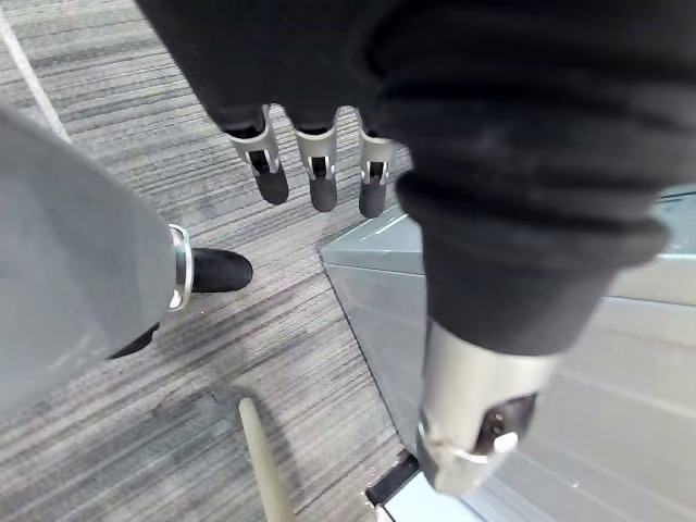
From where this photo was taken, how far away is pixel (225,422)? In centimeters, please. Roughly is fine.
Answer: 55cm
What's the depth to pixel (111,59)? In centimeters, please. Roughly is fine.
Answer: 46cm
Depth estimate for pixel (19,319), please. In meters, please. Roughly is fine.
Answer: 0.10m
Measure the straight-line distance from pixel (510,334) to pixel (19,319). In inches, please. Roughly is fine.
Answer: 6in
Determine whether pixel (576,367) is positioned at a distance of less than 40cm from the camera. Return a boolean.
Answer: True
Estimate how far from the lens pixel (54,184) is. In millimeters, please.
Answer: 117mm
